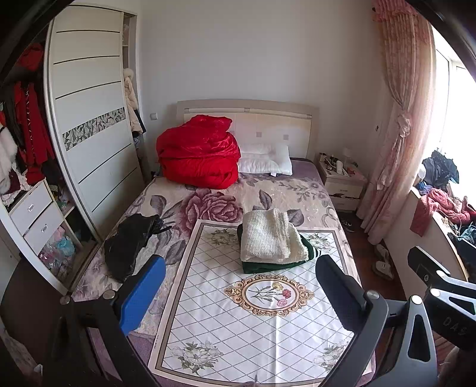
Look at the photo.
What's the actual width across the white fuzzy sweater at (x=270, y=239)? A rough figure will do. ~26 centimetres
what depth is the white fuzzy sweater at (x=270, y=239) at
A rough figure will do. ~78 centimetres
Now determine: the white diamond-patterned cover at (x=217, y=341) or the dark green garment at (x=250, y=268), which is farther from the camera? the dark green garment
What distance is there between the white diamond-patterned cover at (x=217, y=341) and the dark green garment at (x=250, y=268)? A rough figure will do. ~35 centimetres
